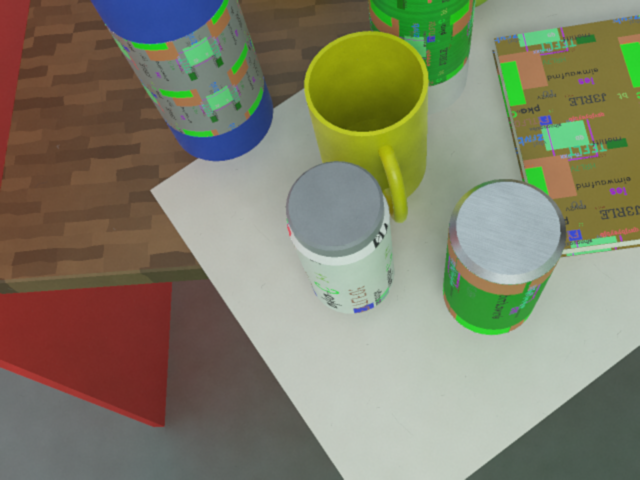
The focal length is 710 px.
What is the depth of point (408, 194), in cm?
55.1
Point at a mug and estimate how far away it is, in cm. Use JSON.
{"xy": [368, 101], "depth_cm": 55.7}
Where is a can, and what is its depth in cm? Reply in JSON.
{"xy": [500, 254], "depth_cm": 40.0}
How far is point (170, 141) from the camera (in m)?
0.603
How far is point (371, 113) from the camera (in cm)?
57.3
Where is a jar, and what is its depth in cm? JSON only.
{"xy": [342, 235], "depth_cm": 41.0}
